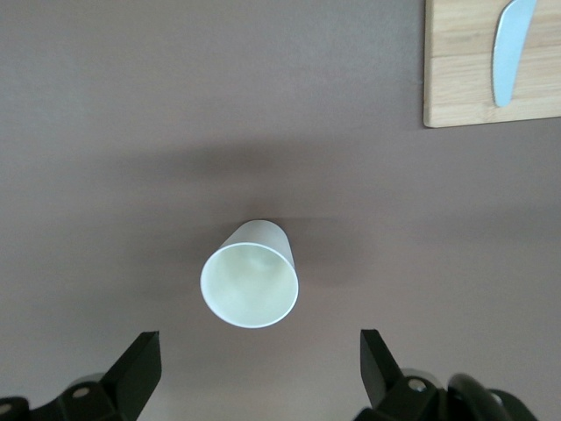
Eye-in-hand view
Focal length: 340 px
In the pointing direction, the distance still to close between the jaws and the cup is 17.0cm.
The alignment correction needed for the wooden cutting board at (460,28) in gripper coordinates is 15.1cm right and 19.0cm up.
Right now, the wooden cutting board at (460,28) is 27.1cm from the gripper tips.
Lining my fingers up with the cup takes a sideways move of 1.9cm left.
